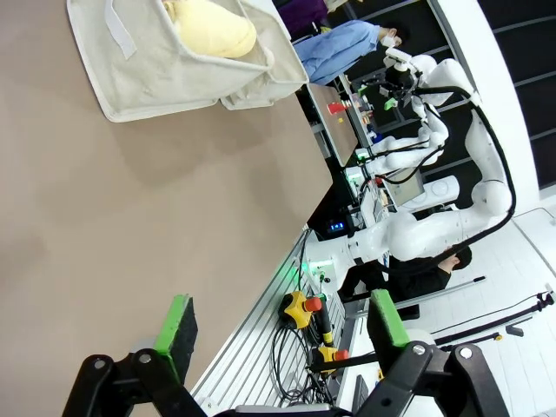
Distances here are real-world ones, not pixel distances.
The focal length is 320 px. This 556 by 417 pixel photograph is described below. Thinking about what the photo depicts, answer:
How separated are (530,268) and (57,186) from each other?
3620 mm

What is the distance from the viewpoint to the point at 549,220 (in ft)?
9.303

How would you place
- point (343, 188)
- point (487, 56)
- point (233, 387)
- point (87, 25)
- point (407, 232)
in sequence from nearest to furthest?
point (87, 25)
point (233, 387)
point (407, 232)
point (343, 188)
point (487, 56)

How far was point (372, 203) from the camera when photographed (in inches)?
96.16

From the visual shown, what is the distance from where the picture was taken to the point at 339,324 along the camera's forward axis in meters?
1.156

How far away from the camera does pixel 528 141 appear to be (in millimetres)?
3110

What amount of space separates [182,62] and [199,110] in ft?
0.750

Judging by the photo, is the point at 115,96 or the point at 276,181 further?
the point at 276,181

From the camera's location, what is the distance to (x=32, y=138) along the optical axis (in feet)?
0.776

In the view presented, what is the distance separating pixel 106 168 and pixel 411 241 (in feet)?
2.688

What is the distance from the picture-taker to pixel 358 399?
993 mm

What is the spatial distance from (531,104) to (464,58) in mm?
1098

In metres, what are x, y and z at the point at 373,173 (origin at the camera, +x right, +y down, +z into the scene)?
(0.658, -0.274, 2.074)

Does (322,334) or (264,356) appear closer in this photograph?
(264,356)

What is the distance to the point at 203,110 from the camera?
20.93 inches

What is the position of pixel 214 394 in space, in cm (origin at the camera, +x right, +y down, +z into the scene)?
(-11.8, 33.9, 51.4)

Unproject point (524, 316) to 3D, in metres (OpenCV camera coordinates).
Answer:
(0.719, 0.301, 0.681)

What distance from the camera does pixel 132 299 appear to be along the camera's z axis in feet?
0.978

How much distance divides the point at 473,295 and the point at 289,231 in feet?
9.347

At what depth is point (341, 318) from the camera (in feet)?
3.975

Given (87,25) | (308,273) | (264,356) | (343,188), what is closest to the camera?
(87,25)

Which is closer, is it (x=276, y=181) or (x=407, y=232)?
(x=276, y=181)

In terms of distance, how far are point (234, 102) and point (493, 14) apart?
432.2 cm
